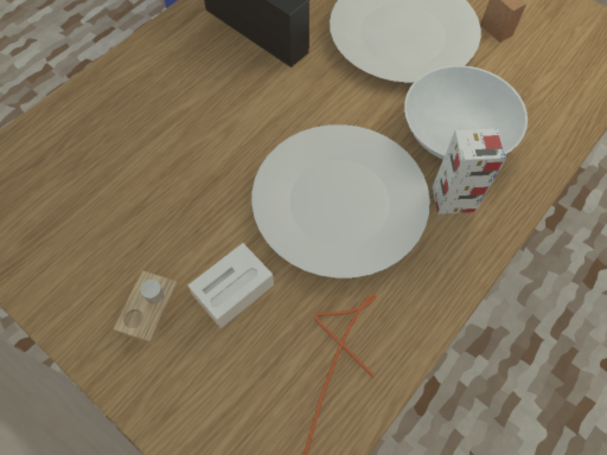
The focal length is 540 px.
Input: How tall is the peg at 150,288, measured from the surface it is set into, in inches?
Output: 0.9 inches
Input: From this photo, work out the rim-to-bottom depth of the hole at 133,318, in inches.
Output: 0.3 inches
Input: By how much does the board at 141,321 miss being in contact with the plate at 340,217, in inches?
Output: 5.1 inches
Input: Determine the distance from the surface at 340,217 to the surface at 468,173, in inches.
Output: 7.3 inches
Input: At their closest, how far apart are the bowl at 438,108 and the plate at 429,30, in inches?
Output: 0.8 inches
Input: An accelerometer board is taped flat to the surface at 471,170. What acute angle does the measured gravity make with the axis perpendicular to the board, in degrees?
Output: 90°
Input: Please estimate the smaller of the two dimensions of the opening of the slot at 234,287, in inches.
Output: 0.6 inches
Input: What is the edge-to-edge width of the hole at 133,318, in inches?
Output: 1.0 inches
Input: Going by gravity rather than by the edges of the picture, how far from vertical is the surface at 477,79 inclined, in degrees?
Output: 27°
